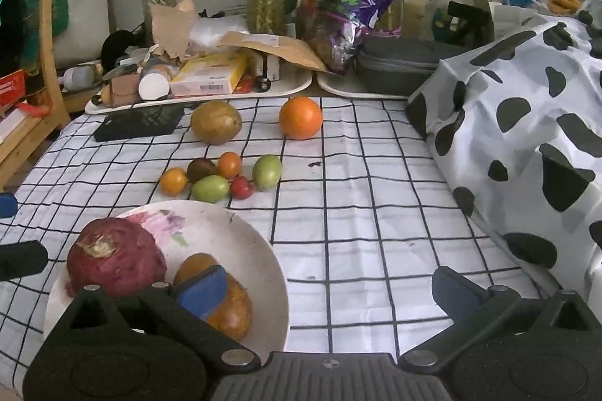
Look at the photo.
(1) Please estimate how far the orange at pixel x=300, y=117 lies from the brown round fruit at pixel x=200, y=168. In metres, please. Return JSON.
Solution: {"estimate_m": 0.127}
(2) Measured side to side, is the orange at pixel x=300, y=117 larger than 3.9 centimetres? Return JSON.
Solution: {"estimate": true}
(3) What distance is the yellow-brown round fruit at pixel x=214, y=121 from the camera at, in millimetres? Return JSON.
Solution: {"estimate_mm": 338}
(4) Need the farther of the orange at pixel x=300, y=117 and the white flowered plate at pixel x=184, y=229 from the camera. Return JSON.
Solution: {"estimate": "orange"}
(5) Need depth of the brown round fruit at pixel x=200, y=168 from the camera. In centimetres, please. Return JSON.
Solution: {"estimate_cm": 29.5}
